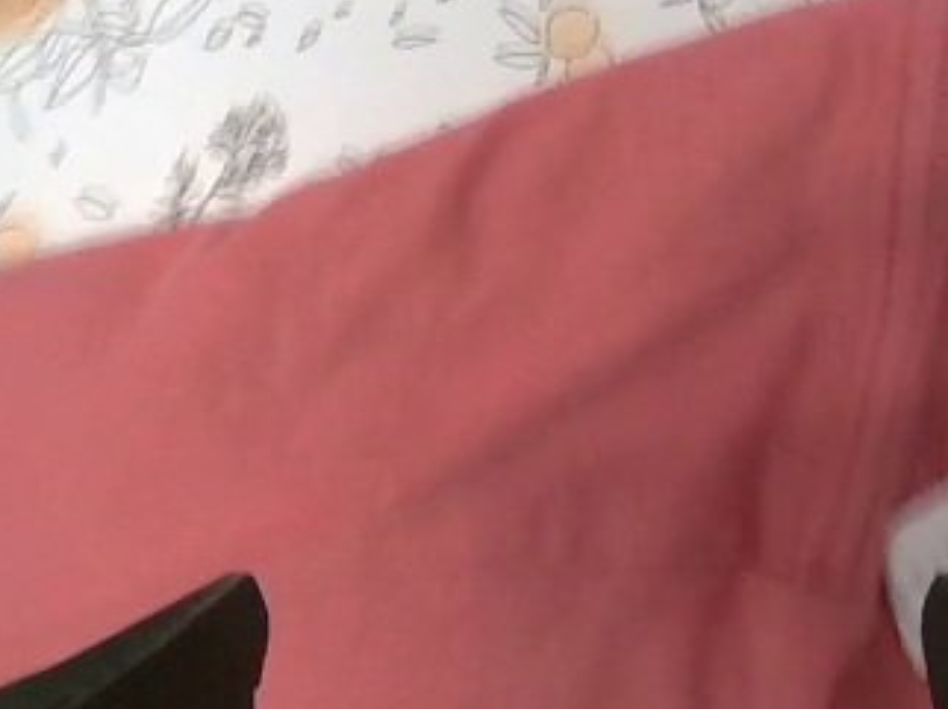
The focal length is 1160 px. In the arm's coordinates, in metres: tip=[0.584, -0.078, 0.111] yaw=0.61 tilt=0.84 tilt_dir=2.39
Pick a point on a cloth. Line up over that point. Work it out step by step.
Cloth: at (557, 407)
Where the gripper would land: (694, 522)
Error right in the image ~ -0.028 m
Error up in the image ~ 0.022 m
Image right, in the arm's axes = (cos(yaw), sin(yaw)) = (cos(0.61), sin(0.61)) = (0.820, 0.573)
Image up, in the arm's axes = (-sin(yaw), cos(yaw)) = (-0.573, 0.820)
Move = error right * image right + error up * image up = -0.028 * (0.820, 0.573) + 0.022 * (-0.573, 0.820) = (-0.036, 0.002) m
New position = tip + move = (0.584, -0.078) + (-0.036, 0.002) = (0.548, -0.076) m
Distance to move = sqrt((-0.036)**2 + 0.002**2) = 0.036 m
Lined up before moving (within 0.02 m)? 0.036 >= 0.02, so no
